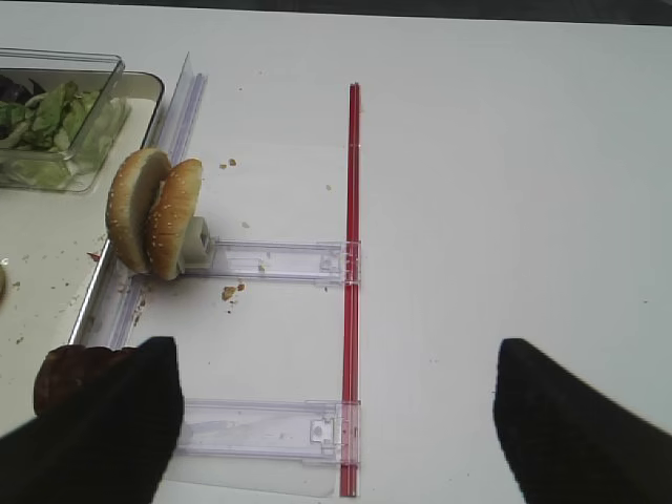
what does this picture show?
it shows a white work surface with sesame-topped bun pieces, a dark reddish-brown item, a clear container of leafy greens and some clear plastic rails, seen between two dark gripper fingers.
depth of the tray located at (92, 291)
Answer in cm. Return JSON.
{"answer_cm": 37.1}
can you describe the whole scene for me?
a white surface fills most of the view, with a red strip running down the middle and clear plastic pieces attached to its left. on the left side there are sesame-topped bun pieces, some crumbs, a dark reddish-brown item and a clear container of leafy greens. two dark, blurry gripper fingers poke in from the bottom.
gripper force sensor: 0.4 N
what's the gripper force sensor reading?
it's reading 0.4 N.
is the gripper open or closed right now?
it's open, with a wide gap between the two dark fingers.
